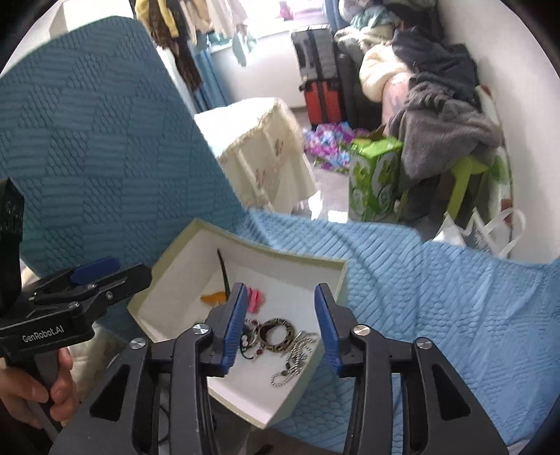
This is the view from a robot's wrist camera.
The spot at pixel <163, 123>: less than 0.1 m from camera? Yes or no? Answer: no
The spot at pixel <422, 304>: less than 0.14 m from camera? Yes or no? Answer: no
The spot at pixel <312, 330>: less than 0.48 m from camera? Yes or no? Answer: yes
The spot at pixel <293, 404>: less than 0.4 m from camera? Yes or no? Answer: yes
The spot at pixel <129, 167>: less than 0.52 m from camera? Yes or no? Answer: yes
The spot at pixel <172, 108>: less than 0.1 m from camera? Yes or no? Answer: no
